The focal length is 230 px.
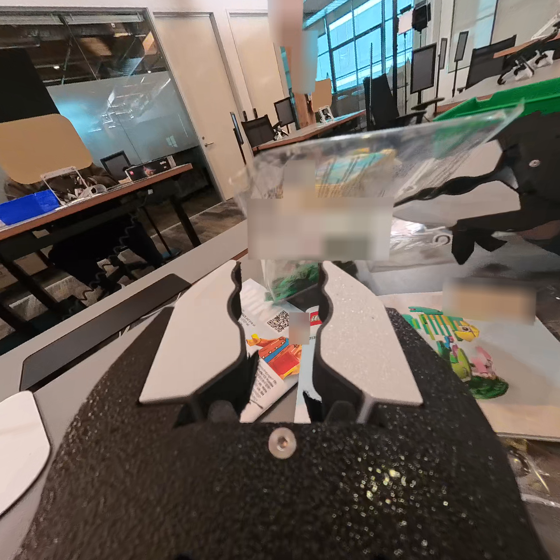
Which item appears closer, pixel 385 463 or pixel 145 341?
pixel 385 463

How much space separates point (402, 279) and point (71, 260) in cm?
203.6

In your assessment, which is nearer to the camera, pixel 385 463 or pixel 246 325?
pixel 385 463

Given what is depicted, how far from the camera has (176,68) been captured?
3259mm

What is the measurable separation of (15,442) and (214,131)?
14.673 ft

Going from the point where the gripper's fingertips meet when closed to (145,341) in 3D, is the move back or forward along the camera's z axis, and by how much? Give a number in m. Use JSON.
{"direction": "back", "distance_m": 0.067}

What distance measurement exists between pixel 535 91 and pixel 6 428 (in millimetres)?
938

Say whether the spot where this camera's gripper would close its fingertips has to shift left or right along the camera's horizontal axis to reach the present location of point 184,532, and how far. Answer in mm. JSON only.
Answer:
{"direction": "left", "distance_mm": 16}

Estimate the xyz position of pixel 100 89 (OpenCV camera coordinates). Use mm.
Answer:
(-2148, -2277, 2807)

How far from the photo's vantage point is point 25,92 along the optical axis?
38.90 inches

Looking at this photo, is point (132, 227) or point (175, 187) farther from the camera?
point (175, 187)

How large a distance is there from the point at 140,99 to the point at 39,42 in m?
0.932

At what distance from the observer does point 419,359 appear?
72 mm

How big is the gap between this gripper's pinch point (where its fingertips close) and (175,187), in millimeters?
1668

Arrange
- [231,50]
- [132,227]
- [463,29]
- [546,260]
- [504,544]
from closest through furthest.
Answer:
[504,544], [546,260], [132,227], [231,50], [463,29]

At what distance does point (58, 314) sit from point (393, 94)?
13.290 feet

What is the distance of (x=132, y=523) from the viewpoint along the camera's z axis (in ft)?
0.129

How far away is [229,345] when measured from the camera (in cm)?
7.6

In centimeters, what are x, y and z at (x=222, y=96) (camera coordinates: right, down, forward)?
(-92.9, -294.1, 376.9)

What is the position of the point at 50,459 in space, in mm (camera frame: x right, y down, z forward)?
(-212, 165, 216)

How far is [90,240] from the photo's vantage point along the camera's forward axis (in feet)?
4.762

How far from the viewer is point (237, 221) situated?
121.41 inches

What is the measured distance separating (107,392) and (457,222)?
246 mm

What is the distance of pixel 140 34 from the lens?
2.939 m

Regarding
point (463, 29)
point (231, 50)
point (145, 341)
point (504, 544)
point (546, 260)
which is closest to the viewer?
point (504, 544)

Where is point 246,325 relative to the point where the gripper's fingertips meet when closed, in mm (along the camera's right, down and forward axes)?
(-42, 66, 150)

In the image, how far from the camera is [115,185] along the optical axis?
1657mm
